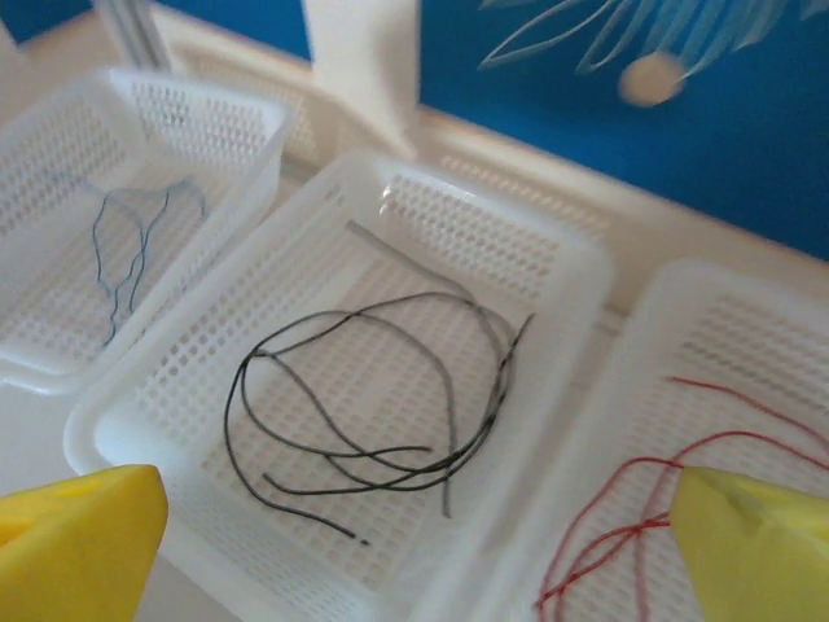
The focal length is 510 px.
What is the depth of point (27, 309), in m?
0.492
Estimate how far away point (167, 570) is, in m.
0.368
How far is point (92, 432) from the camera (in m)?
0.325
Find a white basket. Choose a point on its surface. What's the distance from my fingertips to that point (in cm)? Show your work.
Where the fingertips would meet: pixel (419, 493), depth ≈ 9.4 cm
White basket: pixel (268, 564), depth ≈ 31.8 cm
Ahead = object depth - fingertip depth = 31.8 - 9.4 = 22.4 cm
Right of the fingertips ≈ -9.1 cm
Down from the fingertips ≈ 12.6 cm
Distance = √(ahead² + right² + down²) = √(22.4² + (-9.1)² + 12.6²) = 27.3 cm
